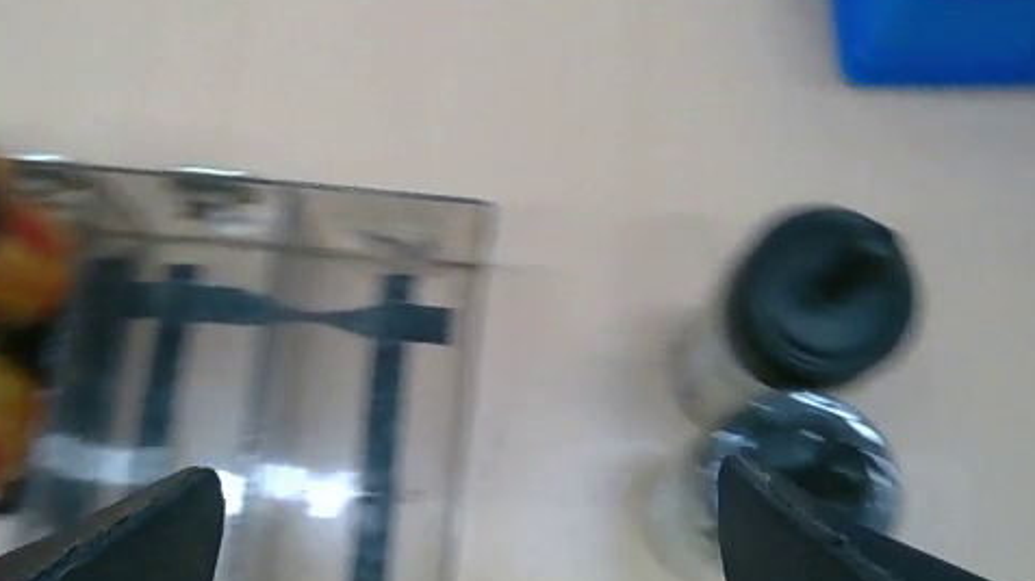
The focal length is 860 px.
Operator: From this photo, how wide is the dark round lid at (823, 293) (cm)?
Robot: 6.1 centimetres.
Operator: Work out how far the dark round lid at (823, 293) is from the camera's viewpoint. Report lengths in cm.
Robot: 27.9 centimetres.
